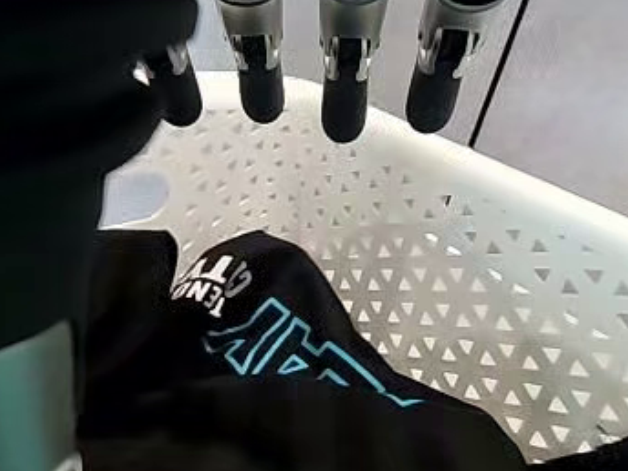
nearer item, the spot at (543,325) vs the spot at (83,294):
spot at (83,294)
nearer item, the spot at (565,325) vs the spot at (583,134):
spot at (565,325)
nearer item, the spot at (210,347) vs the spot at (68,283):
spot at (68,283)
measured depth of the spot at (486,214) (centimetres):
25.4
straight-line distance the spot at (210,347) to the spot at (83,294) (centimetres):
18.5
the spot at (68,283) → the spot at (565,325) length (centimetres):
21.3
